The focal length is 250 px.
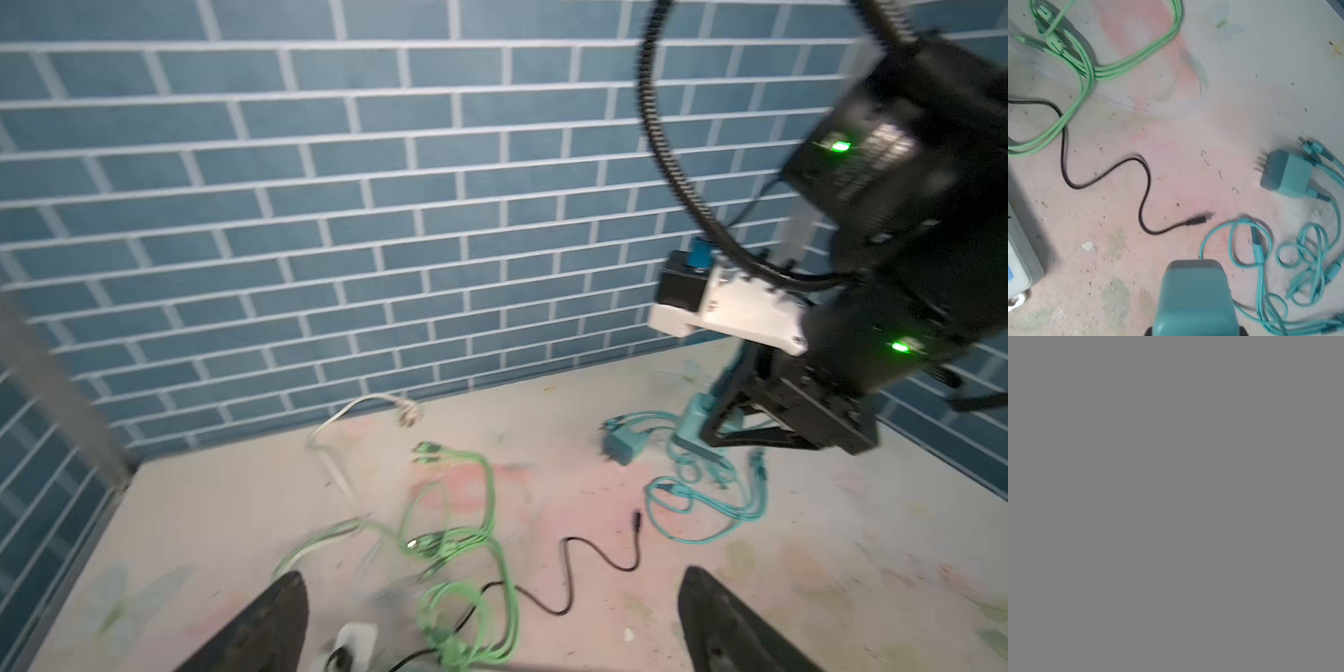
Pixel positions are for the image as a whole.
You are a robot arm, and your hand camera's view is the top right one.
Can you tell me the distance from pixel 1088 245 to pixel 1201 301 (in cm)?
22.3

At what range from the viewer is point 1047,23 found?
299 millimetres

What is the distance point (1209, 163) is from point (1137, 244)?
0.389ft

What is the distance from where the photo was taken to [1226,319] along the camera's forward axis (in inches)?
2.81

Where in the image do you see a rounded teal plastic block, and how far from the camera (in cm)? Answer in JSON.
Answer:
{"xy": [1194, 299], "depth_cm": 7.9}

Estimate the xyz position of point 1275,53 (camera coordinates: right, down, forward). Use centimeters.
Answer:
(12.4, -12.9, 31.5)

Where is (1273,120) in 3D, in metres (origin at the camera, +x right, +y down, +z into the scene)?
(0.120, -0.052, 0.304)

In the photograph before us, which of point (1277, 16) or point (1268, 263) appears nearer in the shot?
point (1268, 263)

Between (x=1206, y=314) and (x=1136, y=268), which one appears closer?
(x=1206, y=314)

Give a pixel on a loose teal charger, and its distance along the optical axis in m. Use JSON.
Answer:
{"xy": [1289, 175], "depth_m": 0.269}

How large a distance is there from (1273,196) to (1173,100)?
0.16 m

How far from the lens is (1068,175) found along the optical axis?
28.1cm

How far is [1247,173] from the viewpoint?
0.964ft

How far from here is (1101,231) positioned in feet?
0.90

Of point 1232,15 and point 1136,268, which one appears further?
point 1232,15

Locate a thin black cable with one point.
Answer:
(1146, 191)

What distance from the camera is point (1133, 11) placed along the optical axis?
30.9cm

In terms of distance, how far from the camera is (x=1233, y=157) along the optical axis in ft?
0.97

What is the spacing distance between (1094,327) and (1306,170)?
0.28m

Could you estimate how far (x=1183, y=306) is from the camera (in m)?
0.07
